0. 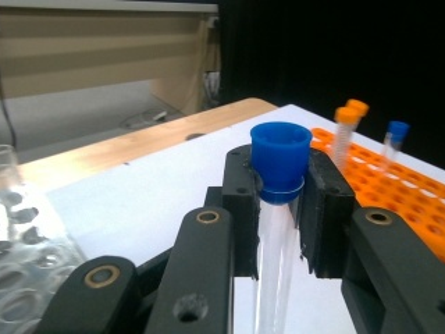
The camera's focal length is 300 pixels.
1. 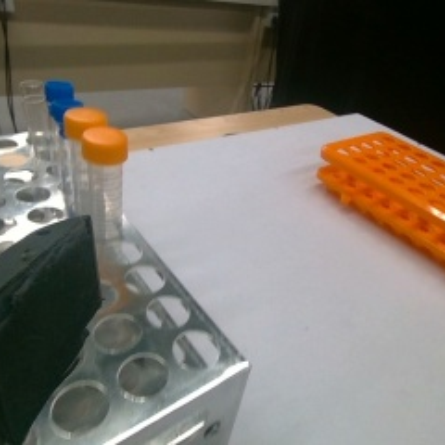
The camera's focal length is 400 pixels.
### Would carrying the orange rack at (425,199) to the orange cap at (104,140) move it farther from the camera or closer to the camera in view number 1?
closer

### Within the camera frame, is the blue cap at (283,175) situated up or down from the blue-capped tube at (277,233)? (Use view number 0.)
up

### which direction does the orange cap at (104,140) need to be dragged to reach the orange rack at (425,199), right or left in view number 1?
right

